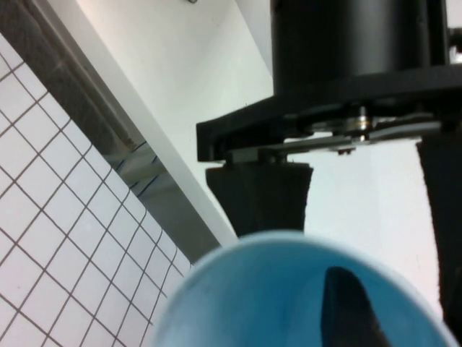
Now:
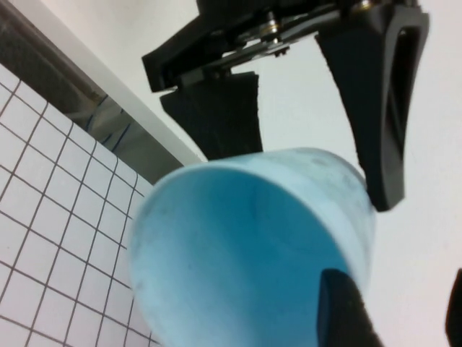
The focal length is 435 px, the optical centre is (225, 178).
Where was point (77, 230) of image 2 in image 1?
[91, 280]
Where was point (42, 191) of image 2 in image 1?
[66, 233]
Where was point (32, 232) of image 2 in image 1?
[47, 274]
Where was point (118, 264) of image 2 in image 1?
[124, 323]
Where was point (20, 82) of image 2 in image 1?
[70, 120]
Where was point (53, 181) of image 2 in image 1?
[79, 224]
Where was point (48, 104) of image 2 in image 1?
[91, 146]
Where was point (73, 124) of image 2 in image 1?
[111, 170]
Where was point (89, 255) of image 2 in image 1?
[97, 309]
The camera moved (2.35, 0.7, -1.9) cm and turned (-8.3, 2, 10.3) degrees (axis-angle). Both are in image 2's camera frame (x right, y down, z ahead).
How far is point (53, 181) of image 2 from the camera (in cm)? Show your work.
Match in image 1: (79, 224)
Lens distortion: small
With the camera's turn undone = (79, 224) rotated by (8.3, -2, -10.3) degrees = (68, 188)
Disparity in x = 68 - 53 = 15 px
Pixels from centre = 68 - 225 = -157 px
Depth = (focal length * move right - pixels from centre * move ahead) / disparity = (435 * 2.35 - (-157) * (-1.9)) / 15 = (1022.25 - 298.3) / 15 = 723.95 / 15 = 48.3 cm
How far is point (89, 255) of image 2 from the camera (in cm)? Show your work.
Match in image 1: (97, 309)
Lens distortion: small
With the camera's turn undone = (97, 309) rotated by (8.3, -2, -10.3) degrees = (105, 265)
Disparity in x = 105 - 89 = 16 px
Pixels from centre = 105 - 225 = -120 px
Depth = (focal length * move right - pixels from centre * move ahead) / disparity = (435 * 2.35 - (-120) * (-1.9)) / 16 = (1022.25 - 228) / 16 = 794.25 / 16 = 49.6 cm
